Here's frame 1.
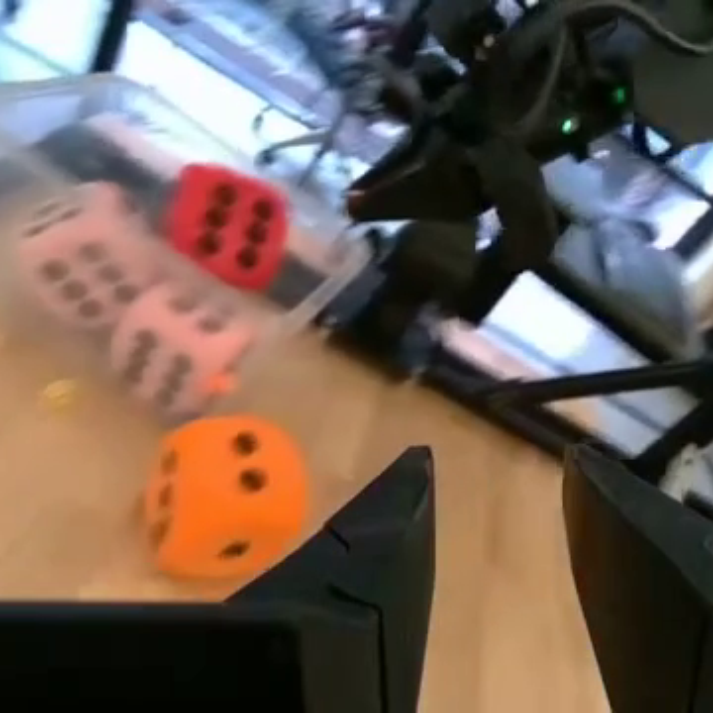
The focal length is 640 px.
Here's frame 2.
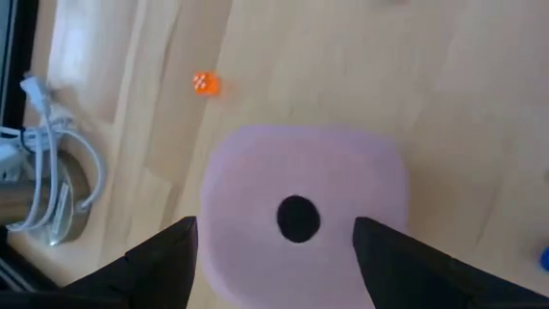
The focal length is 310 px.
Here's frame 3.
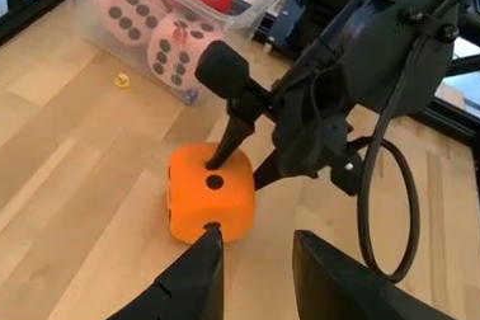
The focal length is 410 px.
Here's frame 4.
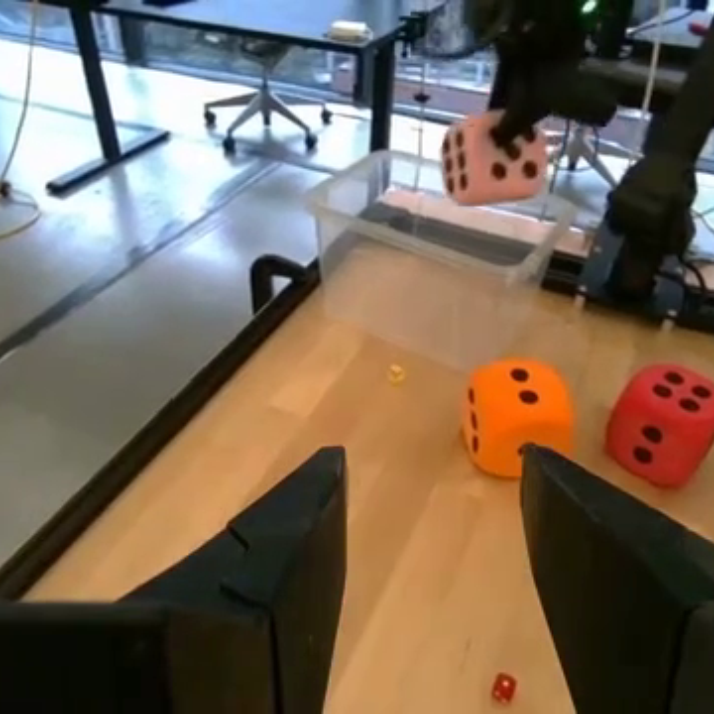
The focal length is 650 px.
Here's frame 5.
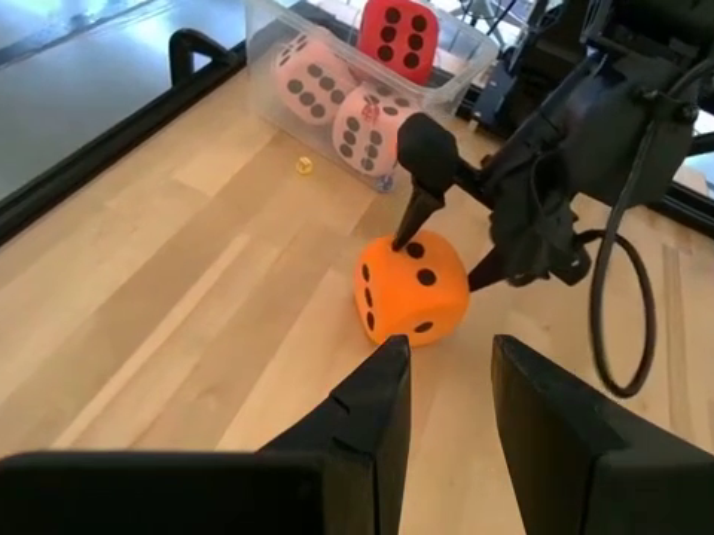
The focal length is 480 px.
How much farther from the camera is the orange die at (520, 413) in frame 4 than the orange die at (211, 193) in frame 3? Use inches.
6.0 inches

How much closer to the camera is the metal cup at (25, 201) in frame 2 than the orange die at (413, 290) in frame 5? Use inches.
4.9 inches

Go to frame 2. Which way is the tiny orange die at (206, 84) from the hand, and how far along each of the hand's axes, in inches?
1.5 inches left; 1.7 inches up; 5.0 inches forward

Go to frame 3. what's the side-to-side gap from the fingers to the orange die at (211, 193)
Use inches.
0.6 inches left

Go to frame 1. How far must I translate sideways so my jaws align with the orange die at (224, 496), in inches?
5.4 inches left

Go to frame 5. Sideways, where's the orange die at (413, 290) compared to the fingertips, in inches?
0.1 inches left

